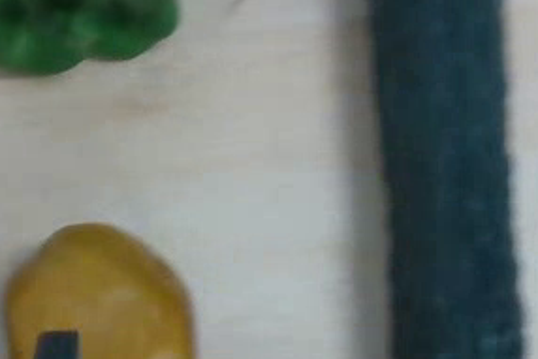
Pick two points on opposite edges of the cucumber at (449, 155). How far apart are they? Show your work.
Actual size ≈ 3.3 cm
Opposite edges: (383, 160), (509, 151)
Size in pixels = √((509 − 383)² + (160 − 151)²) = 126 px
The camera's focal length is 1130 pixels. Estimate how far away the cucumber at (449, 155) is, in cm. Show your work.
Distance = focal length × actual size ÷ size in pixels = 1130 × 3.3 ÷ 126 = 29.6 cm
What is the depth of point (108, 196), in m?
0.338
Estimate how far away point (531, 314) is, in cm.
32.0
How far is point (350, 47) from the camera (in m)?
0.345
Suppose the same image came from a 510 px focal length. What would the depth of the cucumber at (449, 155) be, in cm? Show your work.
Distance = focal length × actual size ÷ size in pixels = 510 × 3.3 ÷ 126 = 13.4 cm
